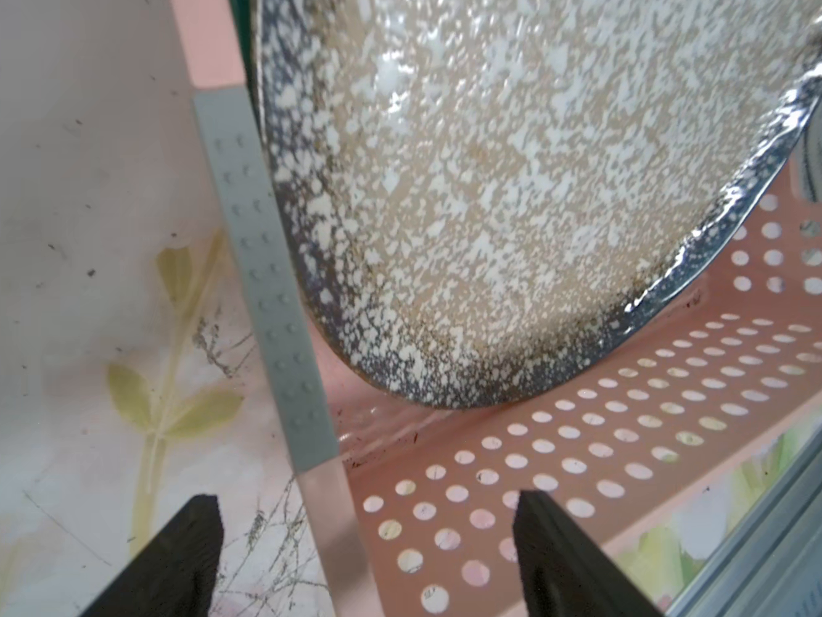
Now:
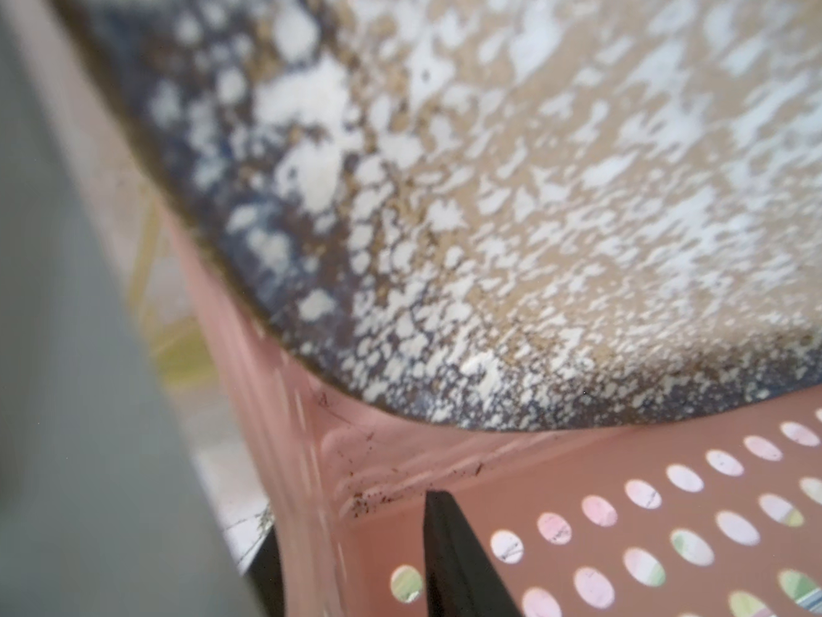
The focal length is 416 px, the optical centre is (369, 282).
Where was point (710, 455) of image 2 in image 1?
[537, 441]
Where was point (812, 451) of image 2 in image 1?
[595, 429]
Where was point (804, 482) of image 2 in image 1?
[588, 446]
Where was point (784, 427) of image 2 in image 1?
[581, 418]
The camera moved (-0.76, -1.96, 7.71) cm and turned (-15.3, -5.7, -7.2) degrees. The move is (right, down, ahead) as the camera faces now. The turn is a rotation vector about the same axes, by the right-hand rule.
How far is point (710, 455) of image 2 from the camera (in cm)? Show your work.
Same point in image 1: (537, 441)
Lens distortion: small, but non-square pixels can throw off triangulation
Depth: about 12.2 cm
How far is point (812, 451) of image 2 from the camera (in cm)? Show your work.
Same point in image 1: (595, 429)
Lens distortion: small, but non-square pixels can throw off triangulation
Depth: about 12.1 cm
